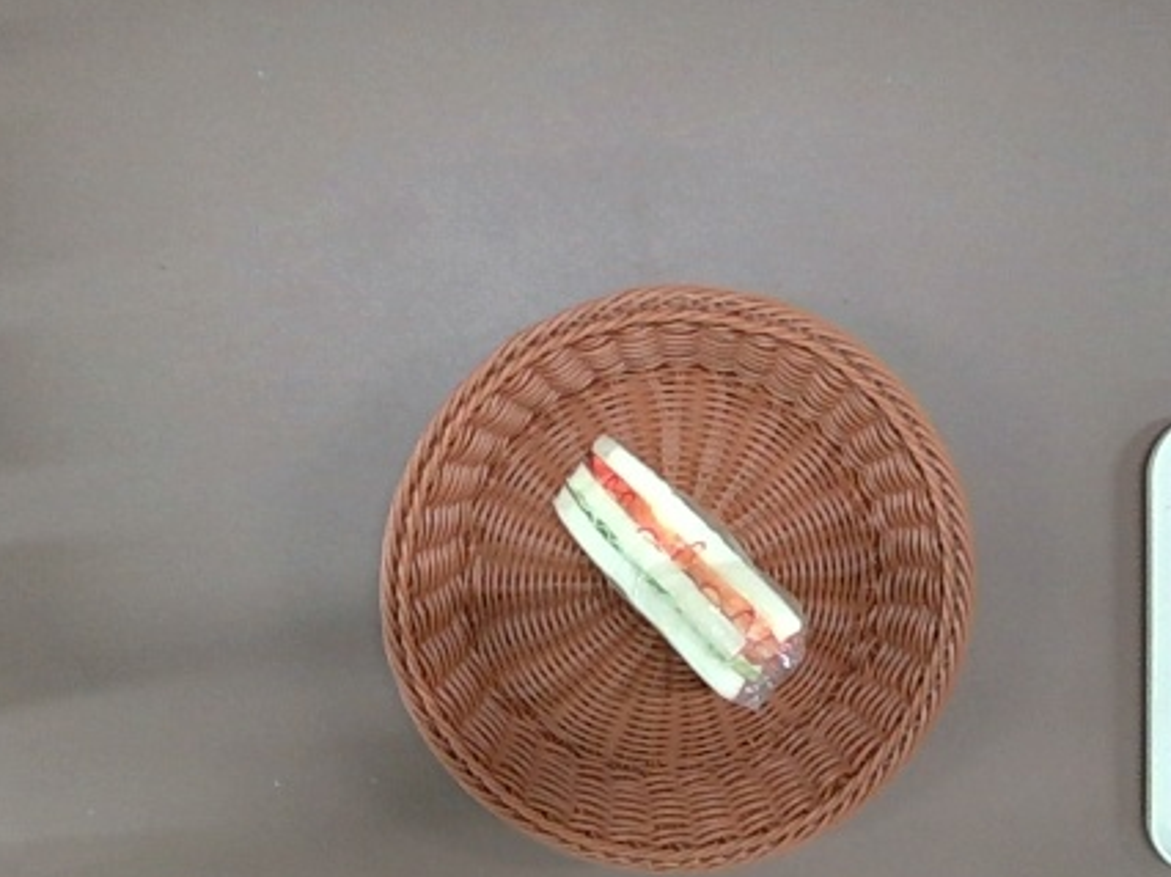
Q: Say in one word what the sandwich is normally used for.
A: Eating
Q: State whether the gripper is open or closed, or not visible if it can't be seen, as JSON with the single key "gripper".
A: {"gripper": "not visible"}
Q: distance from camera to the basket at 520,694? (in mm)
A: around 573 mm
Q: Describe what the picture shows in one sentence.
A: A wrapped sandwich lies in a round reddish-brown wicker basket on a plain grey-brown surface, with the edge of a pale object at the right.
